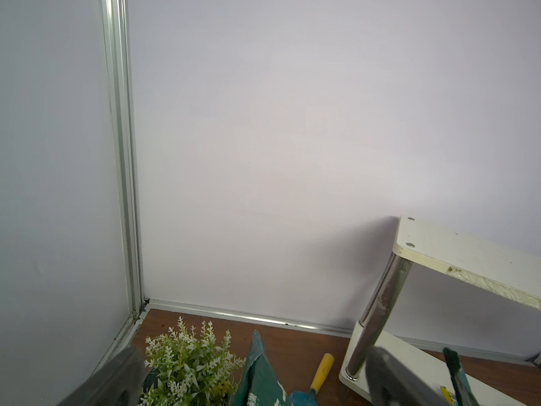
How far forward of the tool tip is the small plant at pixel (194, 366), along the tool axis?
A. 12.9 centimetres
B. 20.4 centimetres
A. 12.9 centimetres

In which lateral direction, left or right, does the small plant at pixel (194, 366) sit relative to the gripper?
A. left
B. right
A. left

